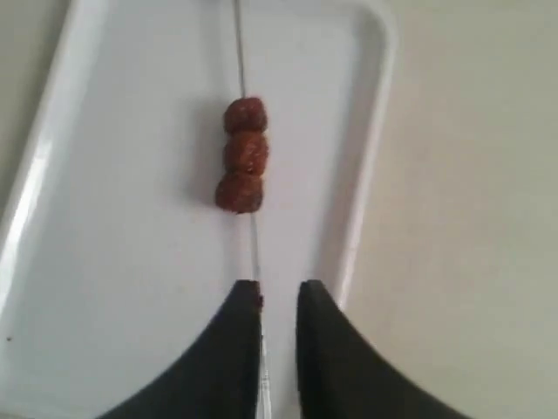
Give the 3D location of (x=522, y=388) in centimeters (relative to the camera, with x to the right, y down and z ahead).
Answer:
(13.6, 10.8, 24.0)

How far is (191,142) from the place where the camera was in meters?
0.263

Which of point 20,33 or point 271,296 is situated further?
point 20,33

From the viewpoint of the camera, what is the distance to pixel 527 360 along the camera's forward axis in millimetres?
243

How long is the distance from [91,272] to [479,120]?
247mm

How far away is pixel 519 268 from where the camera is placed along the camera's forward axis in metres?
0.250

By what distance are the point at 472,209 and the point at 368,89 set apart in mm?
95

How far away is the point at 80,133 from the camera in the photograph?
0.266 metres

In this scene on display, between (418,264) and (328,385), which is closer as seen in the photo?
(328,385)

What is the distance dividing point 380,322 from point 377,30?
0.583 feet

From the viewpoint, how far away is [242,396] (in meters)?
0.072

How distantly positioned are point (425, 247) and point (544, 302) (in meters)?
0.073

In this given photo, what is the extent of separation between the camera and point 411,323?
245 mm

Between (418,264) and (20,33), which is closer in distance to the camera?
(418,264)

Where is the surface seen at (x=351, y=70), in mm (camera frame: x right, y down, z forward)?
(46, -76, 268)

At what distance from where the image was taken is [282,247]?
0.823ft

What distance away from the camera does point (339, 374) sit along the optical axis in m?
0.073

